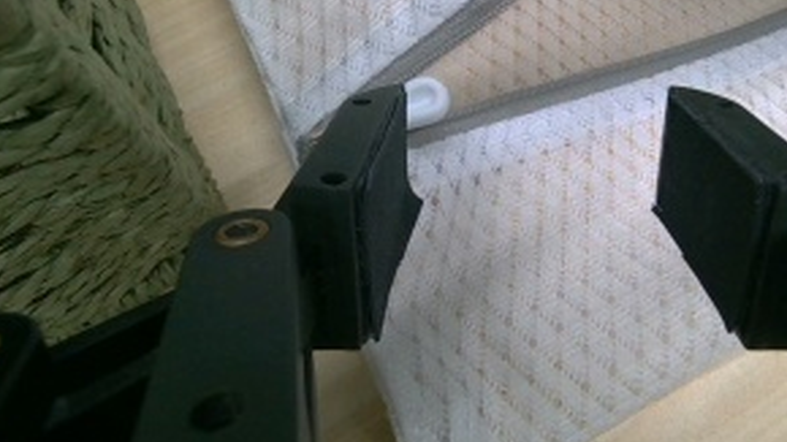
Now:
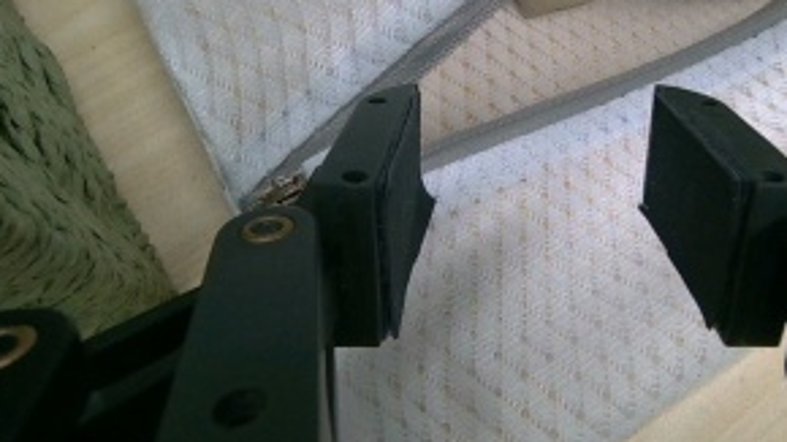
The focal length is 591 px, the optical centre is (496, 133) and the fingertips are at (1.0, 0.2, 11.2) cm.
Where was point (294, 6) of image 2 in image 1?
out of view
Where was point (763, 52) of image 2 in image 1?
out of view
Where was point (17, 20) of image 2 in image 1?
out of view
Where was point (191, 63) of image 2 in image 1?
[258, 11]
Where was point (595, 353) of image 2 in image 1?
[605, 328]
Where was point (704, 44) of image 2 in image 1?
[754, 25]
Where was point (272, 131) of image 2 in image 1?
[331, 77]
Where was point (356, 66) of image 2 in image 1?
[414, 18]
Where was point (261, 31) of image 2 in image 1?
out of view
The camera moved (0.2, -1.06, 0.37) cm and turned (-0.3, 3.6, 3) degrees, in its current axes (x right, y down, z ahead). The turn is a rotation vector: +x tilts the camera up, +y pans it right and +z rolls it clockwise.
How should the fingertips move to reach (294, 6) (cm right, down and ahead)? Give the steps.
In image 1: out of view, so can't triangulate
Depth ≈ 12.6 cm
Right of the camera = (x - centre x) · depth / focal length = (294 - 496) · 12.6 / 591 = -4.3 cm
Down from the camera = (y - centre y) · depth / focal length = (6 - 133) · 12.6 / 591 = -2.7 cm
Offset = (right, down, depth) - fingertips = (-4.3, -2.7, 12.6) - (1.0, 0.2, 11.2) = (-5.3, -2.9, 1.4) cm
If I closed now, would that point be between the fingertips? no
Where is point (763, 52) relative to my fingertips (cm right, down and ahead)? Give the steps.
In image 1: out of view, so can't triangulate
Depth ≈ 17.6 cm
Right of the camera = (x - centre x) · depth / focal length = (763 - 496) · 17.6 / 591 = 8.0 cm
Down from the camera = (y - centre y) · depth / focal length = (52 - 133) · 17.6 / 591 = -2.4 cm
Offset = (right, down, depth) - fingertips = (8.0, -2.4, 17.6) - (1.0, 0.2, 11.2) = (7.0, -2.6, 6.4) cm
If I closed now, would that point be between the fingertips? no
